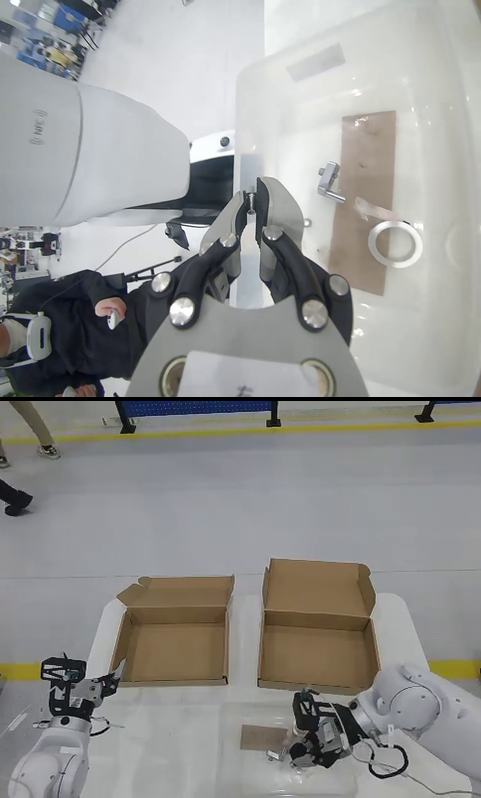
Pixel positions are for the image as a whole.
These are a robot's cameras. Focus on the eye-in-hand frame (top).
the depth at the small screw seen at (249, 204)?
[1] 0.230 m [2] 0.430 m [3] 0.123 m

3

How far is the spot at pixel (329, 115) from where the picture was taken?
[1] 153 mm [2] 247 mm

2

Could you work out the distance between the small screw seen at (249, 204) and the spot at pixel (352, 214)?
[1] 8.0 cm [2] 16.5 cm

2

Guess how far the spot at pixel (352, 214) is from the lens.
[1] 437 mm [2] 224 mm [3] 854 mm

2

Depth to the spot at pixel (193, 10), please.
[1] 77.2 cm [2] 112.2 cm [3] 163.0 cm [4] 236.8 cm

3

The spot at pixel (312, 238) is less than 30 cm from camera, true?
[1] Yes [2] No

1

